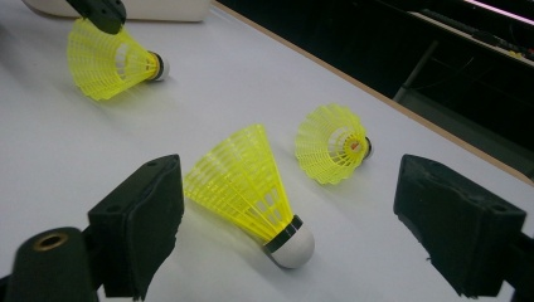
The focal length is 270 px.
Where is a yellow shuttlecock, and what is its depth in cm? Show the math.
Position in the image: (112, 64)
Opposite edges: (85, 94), (130, 36)
Apparent span = √((130 − 85)² + (94 − 36)²) = 73 px
Real span ≈ 6.0 cm
Distance = focal length × real span / apparent span = 270 × 6.0 / 73 = 22.2 cm
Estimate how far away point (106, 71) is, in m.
0.226
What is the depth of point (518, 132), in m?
1.331
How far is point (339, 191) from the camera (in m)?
0.231
